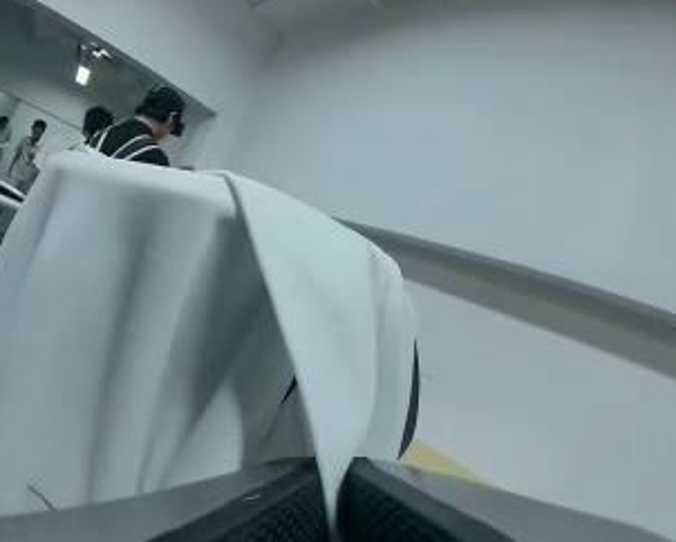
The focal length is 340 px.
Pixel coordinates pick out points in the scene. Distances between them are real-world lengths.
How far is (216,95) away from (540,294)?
3.067 meters

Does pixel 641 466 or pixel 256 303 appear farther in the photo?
pixel 641 466

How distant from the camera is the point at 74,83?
185.28 inches

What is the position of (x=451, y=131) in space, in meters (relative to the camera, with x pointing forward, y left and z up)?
(1.411, -0.496, 0.627)

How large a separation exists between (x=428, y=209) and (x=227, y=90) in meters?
2.512

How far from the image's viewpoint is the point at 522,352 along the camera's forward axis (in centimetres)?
102.4

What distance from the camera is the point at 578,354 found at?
0.905 m

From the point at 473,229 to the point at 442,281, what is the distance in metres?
0.236

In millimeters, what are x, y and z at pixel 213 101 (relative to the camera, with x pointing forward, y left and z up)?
(2865, 1134, 1552)

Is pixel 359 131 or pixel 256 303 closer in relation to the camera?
pixel 256 303

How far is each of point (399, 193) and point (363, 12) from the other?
1733mm

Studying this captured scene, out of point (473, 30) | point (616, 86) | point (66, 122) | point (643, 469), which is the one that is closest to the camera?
point (643, 469)

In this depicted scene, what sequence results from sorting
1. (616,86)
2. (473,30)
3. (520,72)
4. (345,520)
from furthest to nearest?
(473,30) → (520,72) → (616,86) → (345,520)

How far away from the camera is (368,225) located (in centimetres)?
155.0

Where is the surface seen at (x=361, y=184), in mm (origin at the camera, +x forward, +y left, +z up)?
(1659, -115, 429)

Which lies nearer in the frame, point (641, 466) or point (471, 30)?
point (641, 466)

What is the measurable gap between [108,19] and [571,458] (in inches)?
151.56

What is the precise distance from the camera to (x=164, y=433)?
0.114 metres

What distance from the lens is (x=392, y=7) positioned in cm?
199.6

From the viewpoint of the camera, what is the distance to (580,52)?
3.623ft

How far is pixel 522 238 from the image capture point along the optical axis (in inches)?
42.73

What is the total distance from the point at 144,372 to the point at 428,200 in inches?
54.52

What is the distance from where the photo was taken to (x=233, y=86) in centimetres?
292.0
